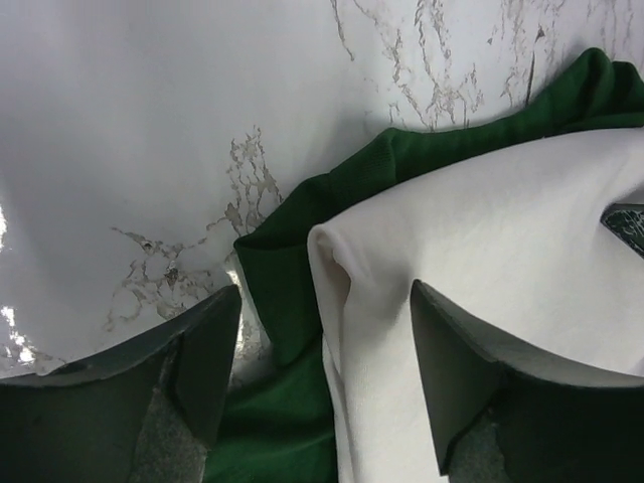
Looking at this photo, what's the depth of the spot at x=222, y=383? Use centimetres.
=> Along the camera's viewing axis, the spot at x=222, y=383 is 12.4 centimeters out.
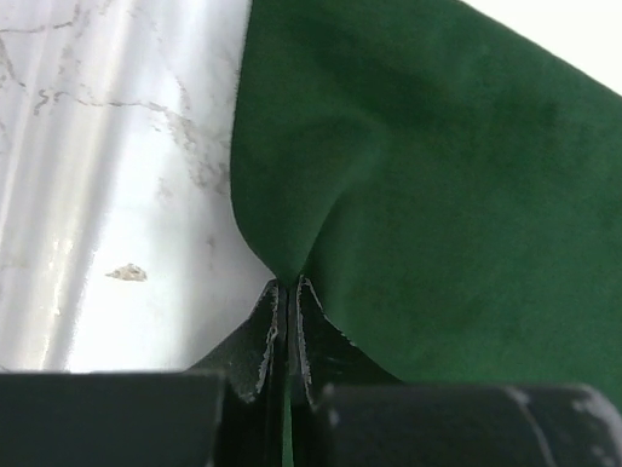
Looking at this photo, what's the depth of the spot at x=408, y=370? Use centimetres.
=> Along the camera's viewing axis, the spot at x=408, y=370 is 16.6 centimeters out.
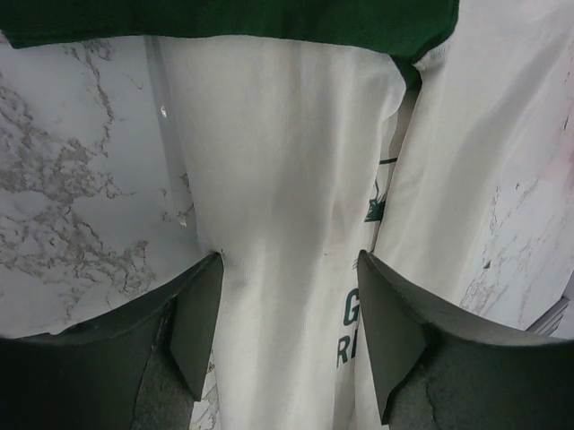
Looking at this photo, what's the depth of the spot at x=47, y=315? Use centimetres.
=> Along the camera's viewing axis, the spot at x=47, y=315 is 12.3 centimeters out.
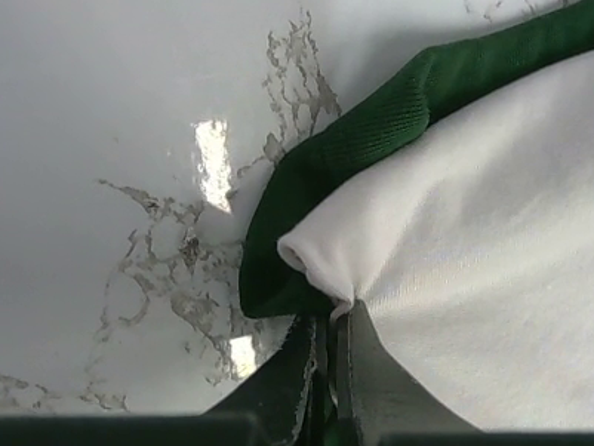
Looking at this photo, what's the depth of the spot at x=499, y=311? Use centimetres.
=> Along the camera's viewing axis, the spot at x=499, y=311 is 16.6 centimeters out.
